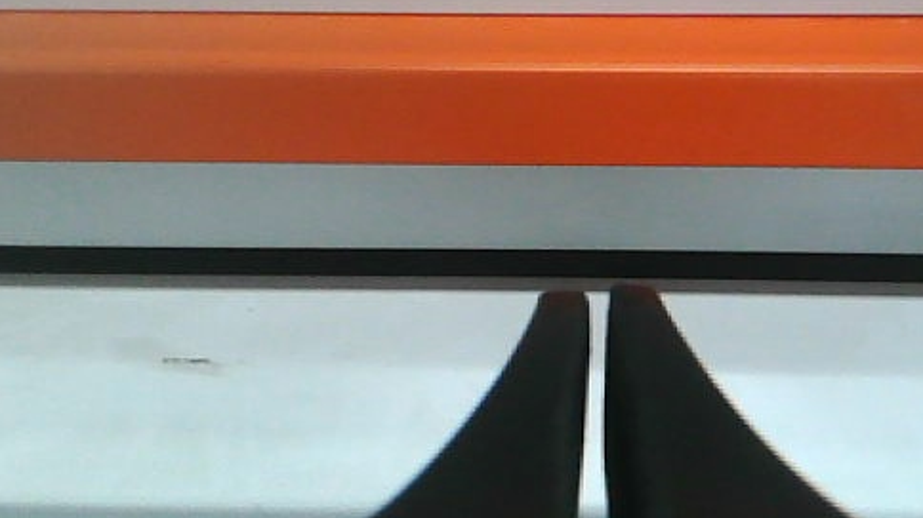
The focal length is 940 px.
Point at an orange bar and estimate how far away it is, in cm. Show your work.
Position in the image: (321, 88)
Edges: (594, 165), (595, 18)
Span in pixels = √((595 − 594)² + (165 − 18)²) = 147 px
Actual span ≈ 3.2 cm
Distance = focal length × actual span / span in pixels = 940 × 3.2 / 147 = 20.5 cm
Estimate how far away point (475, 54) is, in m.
0.196
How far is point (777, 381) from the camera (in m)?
0.217
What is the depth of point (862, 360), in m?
0.222
